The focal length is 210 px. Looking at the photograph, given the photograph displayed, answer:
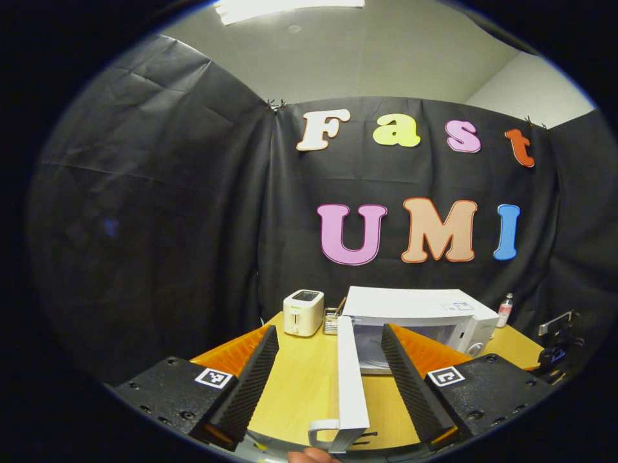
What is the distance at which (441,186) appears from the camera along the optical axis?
2.623ft

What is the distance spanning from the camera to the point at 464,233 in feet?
2.423

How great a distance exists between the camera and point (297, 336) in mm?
709

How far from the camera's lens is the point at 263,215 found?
1053 millimetres

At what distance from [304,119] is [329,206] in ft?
2.051

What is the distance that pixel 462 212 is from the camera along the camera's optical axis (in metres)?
0.746

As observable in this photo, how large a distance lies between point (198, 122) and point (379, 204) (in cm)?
89.0

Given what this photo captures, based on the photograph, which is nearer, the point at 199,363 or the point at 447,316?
the point at 199,363

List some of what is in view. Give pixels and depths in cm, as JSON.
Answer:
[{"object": "toaster", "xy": [303, 312], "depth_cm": 69.6}]

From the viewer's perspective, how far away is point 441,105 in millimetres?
810

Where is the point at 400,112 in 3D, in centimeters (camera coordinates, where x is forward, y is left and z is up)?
(88.2, -48.8, 76.6)

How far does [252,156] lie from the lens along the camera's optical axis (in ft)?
3.223

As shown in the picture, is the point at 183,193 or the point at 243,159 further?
the point at 243,159

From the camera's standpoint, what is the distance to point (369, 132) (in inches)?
36.74

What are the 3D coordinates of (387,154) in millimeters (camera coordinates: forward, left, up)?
(905, -383, 444)

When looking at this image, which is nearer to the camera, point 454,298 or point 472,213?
point 454,298

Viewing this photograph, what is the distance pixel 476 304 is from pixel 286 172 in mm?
1054

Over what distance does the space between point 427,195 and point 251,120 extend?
3.258ft
